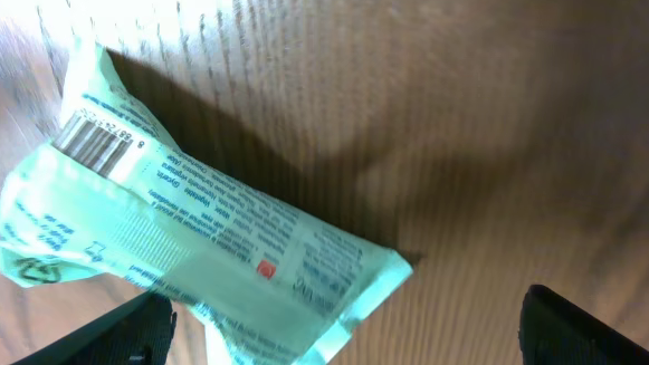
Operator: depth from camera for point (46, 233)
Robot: Close to 90 mm.
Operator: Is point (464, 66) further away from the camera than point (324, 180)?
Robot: No
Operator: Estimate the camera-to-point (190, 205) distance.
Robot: Approximately 97 mm.
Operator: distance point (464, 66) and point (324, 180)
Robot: I get 54 mm.
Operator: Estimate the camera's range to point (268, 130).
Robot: That's 115 mm.
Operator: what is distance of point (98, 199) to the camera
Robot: 91 mm or so.
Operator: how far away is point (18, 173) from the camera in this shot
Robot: Close to 92 mm.
